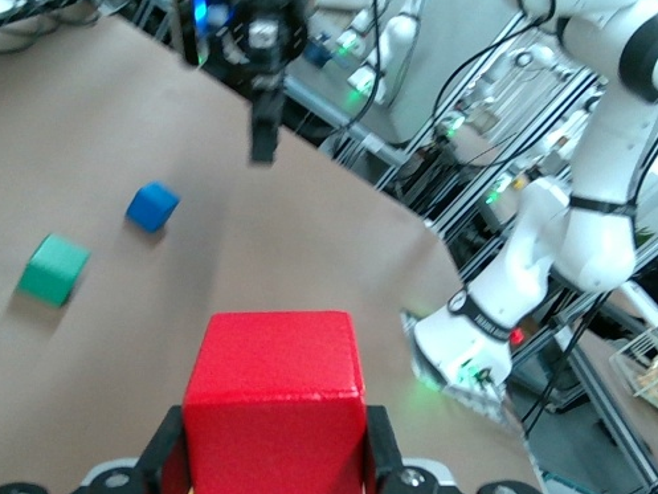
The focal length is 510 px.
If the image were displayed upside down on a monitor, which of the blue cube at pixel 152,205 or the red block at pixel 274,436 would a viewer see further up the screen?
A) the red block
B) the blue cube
A)
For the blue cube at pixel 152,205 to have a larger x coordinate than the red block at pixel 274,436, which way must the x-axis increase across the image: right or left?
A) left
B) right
A)
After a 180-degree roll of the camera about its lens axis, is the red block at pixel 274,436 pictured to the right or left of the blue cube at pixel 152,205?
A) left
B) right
A)
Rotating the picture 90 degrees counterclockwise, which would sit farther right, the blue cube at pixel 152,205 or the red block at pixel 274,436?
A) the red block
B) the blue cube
A)
